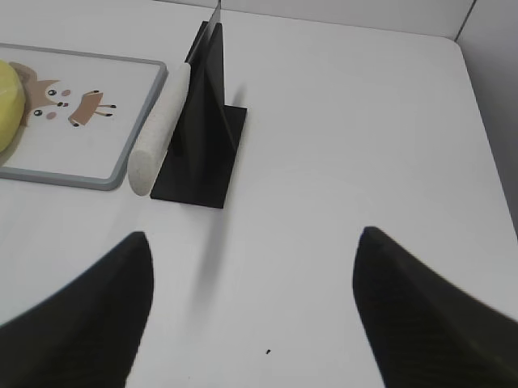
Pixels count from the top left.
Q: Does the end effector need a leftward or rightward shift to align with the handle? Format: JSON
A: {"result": "left"}
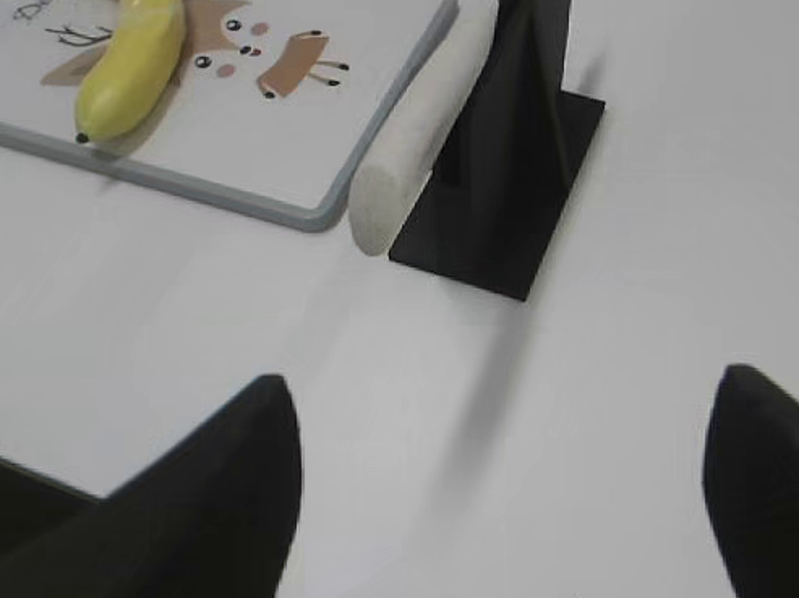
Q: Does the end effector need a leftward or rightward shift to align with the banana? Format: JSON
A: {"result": "left"}
